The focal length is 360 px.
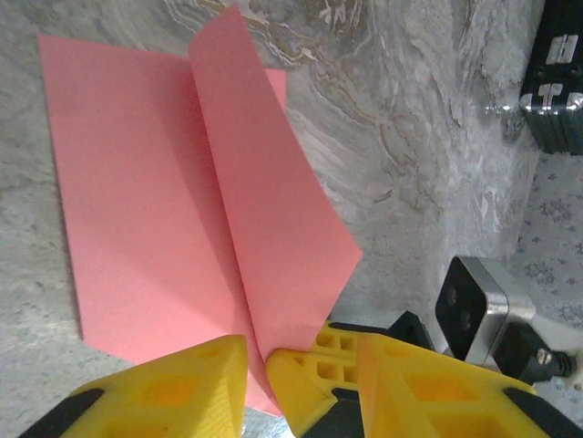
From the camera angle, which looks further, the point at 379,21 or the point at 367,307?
the point at 367,307

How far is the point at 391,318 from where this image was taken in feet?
0.991

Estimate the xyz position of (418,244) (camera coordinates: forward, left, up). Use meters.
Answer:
(0.308, -0.106, -0.021)

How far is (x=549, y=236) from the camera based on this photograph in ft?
2.059

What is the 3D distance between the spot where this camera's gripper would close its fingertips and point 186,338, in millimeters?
78

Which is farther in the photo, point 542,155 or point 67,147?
point 542,155

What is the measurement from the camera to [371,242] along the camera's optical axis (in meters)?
0.251

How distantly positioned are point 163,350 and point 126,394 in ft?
0.290

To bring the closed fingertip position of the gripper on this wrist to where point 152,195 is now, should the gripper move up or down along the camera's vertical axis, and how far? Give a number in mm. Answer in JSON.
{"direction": "up", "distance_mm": 44}

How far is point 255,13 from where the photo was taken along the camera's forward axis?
145 millimetres

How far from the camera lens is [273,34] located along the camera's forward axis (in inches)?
6.07

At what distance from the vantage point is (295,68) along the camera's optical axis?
0.167 metres

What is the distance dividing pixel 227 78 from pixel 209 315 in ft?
0.326

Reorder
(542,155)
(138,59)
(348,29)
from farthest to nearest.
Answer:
(542,155) → (348,29) → (138,59)

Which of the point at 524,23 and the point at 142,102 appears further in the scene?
the point at 524,23

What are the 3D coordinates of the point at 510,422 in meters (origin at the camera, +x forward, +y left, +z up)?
(0.054, -0.033, -0.031)

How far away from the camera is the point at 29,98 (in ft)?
0.325

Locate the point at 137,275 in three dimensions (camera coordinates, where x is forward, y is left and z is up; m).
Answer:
(0.132, 0.059, -0.021)

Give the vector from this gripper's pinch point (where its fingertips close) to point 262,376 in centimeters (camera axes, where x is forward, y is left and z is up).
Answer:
(9.9, 1.9, -4.9)

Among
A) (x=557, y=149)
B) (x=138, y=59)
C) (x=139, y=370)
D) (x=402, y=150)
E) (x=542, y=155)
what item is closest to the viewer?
(x=139, y=370)

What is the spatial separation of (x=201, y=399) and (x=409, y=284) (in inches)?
10.99

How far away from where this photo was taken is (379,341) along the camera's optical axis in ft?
0.273

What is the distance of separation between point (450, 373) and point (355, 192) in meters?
0.162

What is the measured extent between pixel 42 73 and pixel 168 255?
7.1 cm

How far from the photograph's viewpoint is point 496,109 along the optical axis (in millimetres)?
382

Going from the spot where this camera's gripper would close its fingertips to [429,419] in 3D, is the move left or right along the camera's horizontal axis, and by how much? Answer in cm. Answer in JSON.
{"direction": "right", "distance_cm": 2.0}

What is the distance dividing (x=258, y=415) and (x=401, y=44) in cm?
24.0
